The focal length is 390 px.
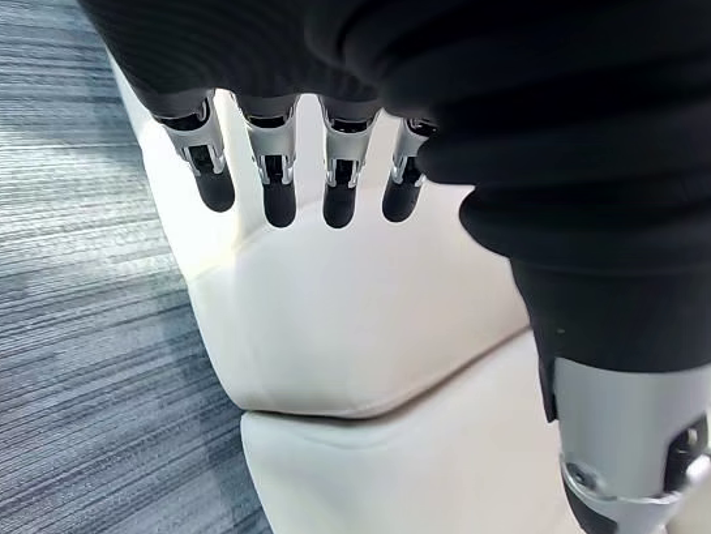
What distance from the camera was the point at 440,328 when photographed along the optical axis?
13.32 inches

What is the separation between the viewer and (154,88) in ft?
0.267

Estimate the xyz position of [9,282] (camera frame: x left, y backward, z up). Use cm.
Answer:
(41.8, -47.9, -1.9)

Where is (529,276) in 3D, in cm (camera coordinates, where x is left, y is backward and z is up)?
(-2.7, -6.2, -0.1)

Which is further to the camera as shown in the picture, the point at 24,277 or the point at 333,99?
the point at 24,277

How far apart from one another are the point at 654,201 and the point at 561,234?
0.034 feet

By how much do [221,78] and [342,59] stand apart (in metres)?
0.028

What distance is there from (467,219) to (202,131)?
92mm

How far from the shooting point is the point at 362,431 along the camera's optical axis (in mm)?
333

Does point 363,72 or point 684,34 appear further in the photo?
point 363,72

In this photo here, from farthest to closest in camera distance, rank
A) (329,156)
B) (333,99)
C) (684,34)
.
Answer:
(329,156) > (333,99) > (684,34)

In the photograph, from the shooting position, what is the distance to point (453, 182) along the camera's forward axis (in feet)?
0.206

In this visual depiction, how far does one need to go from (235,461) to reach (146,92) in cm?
62.3

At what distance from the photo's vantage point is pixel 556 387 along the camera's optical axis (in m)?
0.068

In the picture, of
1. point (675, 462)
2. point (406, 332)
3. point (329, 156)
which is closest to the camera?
point (675, 462)

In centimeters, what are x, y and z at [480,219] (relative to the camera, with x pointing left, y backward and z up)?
(-2.0, -6.2, 0.7)

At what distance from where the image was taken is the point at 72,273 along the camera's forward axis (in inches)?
20.45

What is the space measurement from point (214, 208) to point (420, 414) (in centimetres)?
24.7

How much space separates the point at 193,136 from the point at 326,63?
0.069 metres

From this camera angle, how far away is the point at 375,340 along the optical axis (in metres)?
0.323

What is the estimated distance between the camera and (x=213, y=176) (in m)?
0.147

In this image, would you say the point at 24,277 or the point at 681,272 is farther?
the point at 24,277

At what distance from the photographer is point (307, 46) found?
6.8 cm
